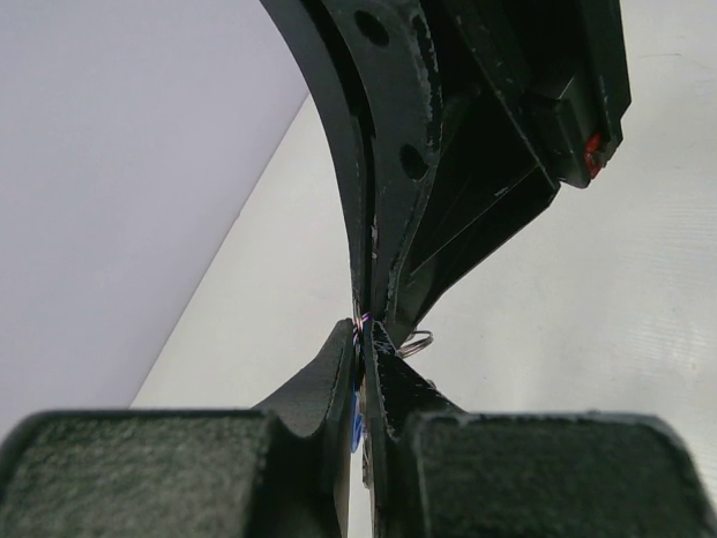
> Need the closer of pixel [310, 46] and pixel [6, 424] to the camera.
pixel [310, 46]
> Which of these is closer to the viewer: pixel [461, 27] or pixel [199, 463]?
pixel [199, 463]
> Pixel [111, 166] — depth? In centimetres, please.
59.7
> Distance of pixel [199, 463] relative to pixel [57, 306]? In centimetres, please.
64.9
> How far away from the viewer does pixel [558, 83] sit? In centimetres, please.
10.3
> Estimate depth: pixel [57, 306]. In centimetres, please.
56.6
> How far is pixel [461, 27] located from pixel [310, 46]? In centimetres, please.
3.9
